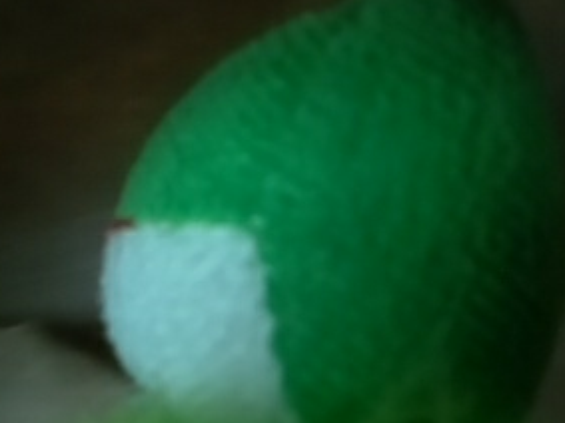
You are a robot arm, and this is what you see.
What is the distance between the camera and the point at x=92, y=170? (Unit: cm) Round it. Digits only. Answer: 11
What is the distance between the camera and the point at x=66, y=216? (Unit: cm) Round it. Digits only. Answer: 11
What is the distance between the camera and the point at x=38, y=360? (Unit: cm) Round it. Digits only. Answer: 11
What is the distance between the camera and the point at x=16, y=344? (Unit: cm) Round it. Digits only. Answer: 11
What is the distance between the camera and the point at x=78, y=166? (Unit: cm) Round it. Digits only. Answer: 11
